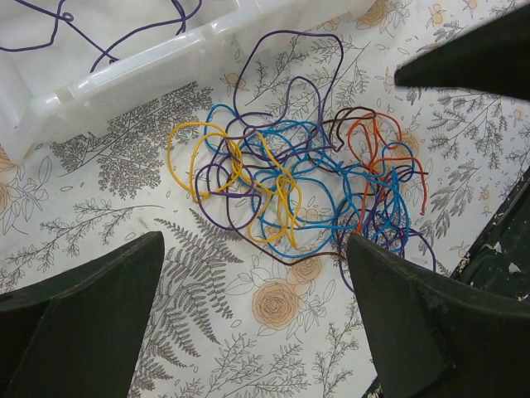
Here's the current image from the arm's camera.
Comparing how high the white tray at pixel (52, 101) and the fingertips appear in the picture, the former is higher.
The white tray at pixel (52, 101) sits 13.4 cm from the gripper's fingertips.
